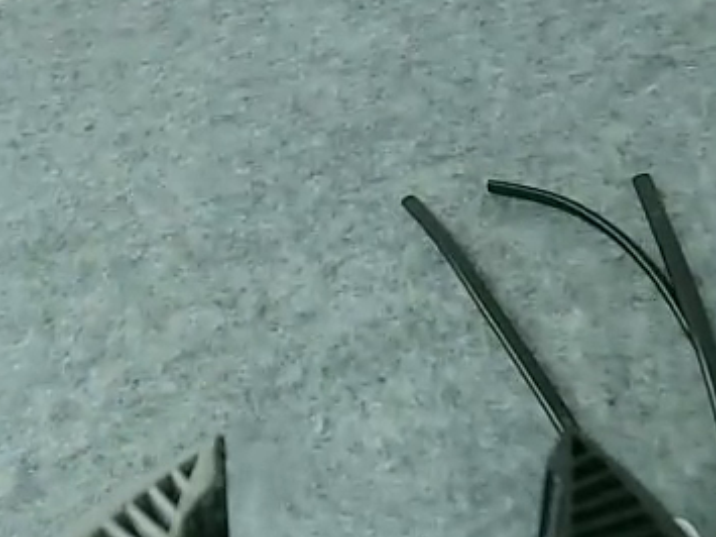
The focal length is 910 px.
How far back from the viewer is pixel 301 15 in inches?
15.39

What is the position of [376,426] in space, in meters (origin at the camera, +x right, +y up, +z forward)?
(0.005, -0.046, 0.263)

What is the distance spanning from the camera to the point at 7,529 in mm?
276

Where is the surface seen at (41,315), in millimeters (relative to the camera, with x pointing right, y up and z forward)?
(-116, -17, 330)

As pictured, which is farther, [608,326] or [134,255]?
[134,255]

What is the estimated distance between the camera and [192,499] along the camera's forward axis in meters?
0.11

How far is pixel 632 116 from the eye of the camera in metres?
0.30

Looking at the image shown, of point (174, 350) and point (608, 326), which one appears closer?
point (608, 326)

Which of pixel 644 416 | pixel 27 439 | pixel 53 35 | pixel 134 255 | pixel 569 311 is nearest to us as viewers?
pixel 644 416

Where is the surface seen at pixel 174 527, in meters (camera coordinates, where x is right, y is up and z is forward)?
(-0.021, -0.030, 0.103)

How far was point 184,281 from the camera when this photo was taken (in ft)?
1.05

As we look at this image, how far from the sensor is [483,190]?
0.30m

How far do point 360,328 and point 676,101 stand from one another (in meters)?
0.13

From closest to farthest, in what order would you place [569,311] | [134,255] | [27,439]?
[569,311]
[27,439]
[134,255]

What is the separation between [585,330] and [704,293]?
0.110 feet

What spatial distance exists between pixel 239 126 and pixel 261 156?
2.3 centimetres

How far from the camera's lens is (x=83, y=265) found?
1.115 ft

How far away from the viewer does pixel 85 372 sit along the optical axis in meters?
0.31

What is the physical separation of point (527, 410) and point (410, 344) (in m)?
0.04

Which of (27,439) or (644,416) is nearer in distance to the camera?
(644,416)

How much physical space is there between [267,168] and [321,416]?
0.11 m

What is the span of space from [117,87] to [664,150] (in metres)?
0.23

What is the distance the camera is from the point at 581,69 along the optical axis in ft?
1.06
